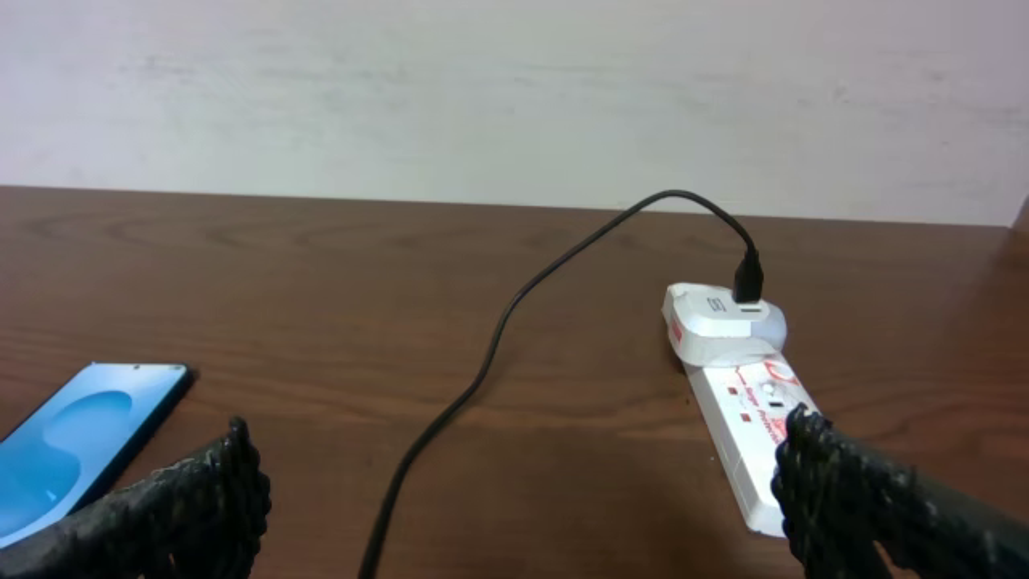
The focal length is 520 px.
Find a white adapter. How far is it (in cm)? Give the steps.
Position in the image: (727, 335)
Endpoints: (705, 420), (798, 381)
Apparent size = √((798 - 705)² + (420 - 381)²) = 101 px
True size ≈ 6.6 cm
Distance = focal length × true size / apparent size = 520 × 6.6 / 101 = 34.0 cm
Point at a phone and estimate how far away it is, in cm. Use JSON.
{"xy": [69, 449], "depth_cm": 29.1}
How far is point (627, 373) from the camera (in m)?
0.37
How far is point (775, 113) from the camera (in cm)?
56.2
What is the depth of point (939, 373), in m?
0.37
